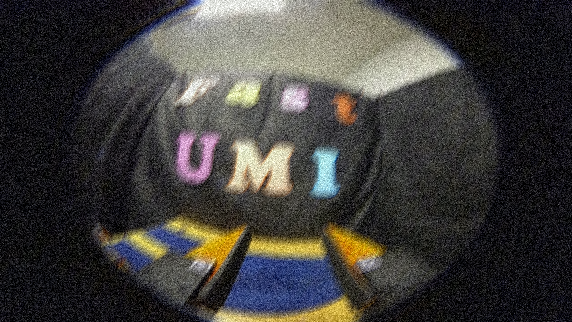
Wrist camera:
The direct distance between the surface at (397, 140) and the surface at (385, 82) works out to seventy-three centimetres.
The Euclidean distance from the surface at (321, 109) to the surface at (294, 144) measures thirty-four centimetres.
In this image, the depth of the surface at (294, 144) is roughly seventy-nine centimetres.
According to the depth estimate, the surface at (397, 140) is seventy-six centimetres from the camera.
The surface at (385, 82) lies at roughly eighty-nine centimetres from the camera.
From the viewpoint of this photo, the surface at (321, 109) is eighty-five centimetres away.
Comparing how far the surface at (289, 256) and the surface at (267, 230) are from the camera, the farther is the surface at (267, 230).
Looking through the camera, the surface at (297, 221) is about seventy-five centimetres away.
